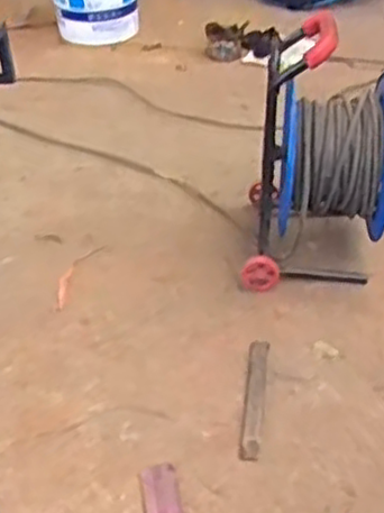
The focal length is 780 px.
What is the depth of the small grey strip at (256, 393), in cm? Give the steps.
Edge pixels: (260, 340), (248, 461)
Actual size ≈ 18.7 cm
Size in pixels = √((260 - 248)² + (461 - 340)²) = 122 px
Depth = focal length × actual size / size in pixels = 780 × 18.7 / 122 = 119.6 cm
